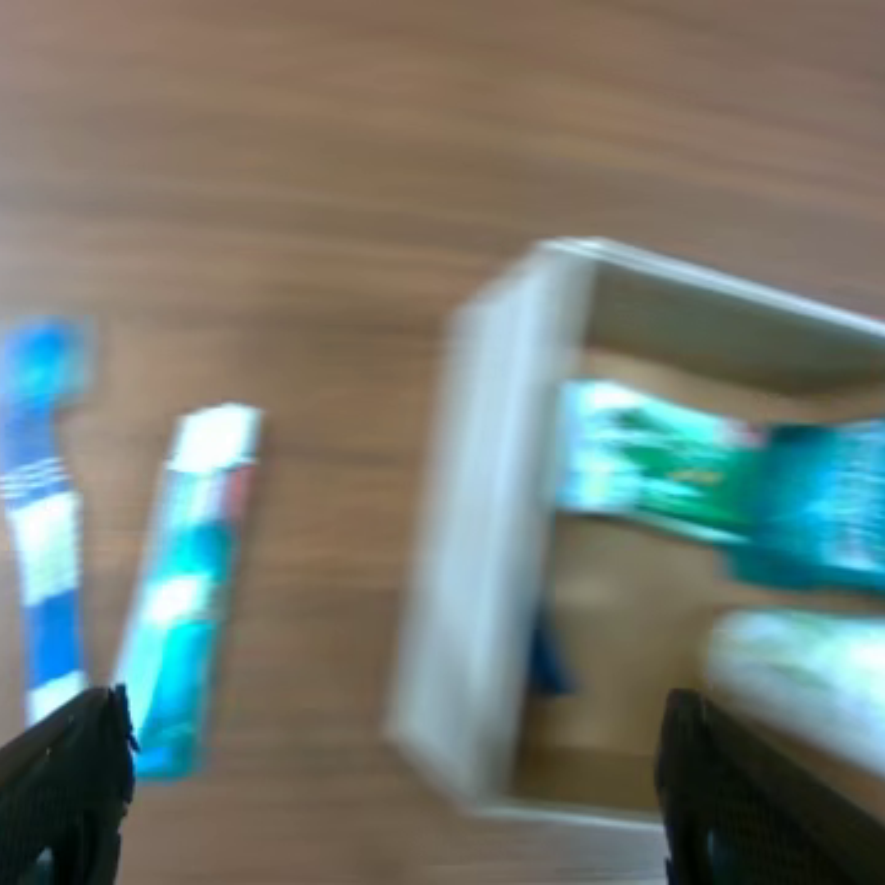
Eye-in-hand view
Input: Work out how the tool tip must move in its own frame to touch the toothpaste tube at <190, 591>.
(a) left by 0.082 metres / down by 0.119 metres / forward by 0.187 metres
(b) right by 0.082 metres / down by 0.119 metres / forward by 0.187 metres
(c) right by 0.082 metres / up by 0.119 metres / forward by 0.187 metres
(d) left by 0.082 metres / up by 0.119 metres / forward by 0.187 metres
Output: a
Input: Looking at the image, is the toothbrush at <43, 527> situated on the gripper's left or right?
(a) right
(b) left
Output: b
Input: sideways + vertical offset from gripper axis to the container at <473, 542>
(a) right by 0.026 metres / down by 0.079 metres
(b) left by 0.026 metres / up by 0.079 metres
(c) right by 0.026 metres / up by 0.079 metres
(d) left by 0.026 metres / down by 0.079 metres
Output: a
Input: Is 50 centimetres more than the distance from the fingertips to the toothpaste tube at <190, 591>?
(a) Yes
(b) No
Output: a
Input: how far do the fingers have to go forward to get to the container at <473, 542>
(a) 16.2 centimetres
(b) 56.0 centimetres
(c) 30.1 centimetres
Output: a
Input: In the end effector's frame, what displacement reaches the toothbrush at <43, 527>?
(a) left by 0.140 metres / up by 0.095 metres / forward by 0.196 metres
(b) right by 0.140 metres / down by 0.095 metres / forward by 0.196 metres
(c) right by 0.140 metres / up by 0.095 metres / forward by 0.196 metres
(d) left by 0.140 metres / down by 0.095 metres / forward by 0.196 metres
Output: d
